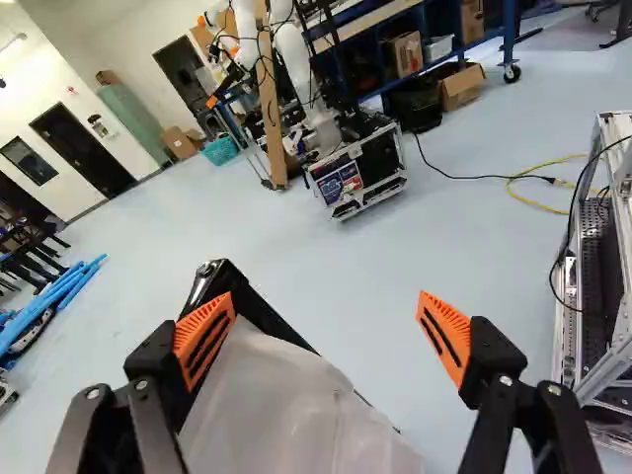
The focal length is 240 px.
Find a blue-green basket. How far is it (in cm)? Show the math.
Location: (220, 150)
Opposite edges: (208, 158), (233, 142)
Span in pixels = sqrt((233 - 208)^2 + (158 - 142)^2) = 30 px
Actual span: about 48.3 cm
Depth = focal length * actual span / span in pixels = 240 * 48.3 / 30 = 386.4 cm
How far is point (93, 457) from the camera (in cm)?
8.1
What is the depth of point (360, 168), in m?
1.363
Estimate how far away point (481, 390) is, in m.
0.108
